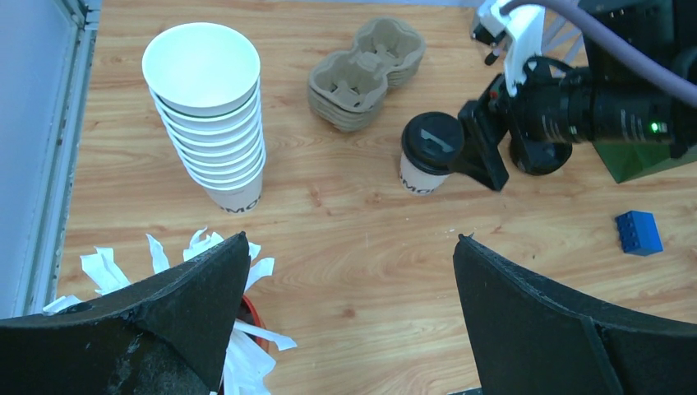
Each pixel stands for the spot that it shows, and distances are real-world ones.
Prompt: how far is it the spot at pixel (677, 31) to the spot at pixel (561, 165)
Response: Around 39.3 centimeters

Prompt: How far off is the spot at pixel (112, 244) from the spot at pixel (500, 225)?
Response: Around 54.7 centimeters

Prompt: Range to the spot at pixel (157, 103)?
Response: Around 28.6 centimeters

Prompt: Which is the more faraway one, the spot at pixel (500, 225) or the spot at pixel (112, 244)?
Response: The spot at pixel (500, 225)

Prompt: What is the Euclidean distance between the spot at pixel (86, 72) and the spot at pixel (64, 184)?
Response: Around 20.5 centimeters

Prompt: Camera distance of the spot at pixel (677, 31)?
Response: Around 21.6 centimeters

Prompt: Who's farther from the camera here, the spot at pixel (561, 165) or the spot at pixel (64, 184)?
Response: The spot at pixel (561, 165)

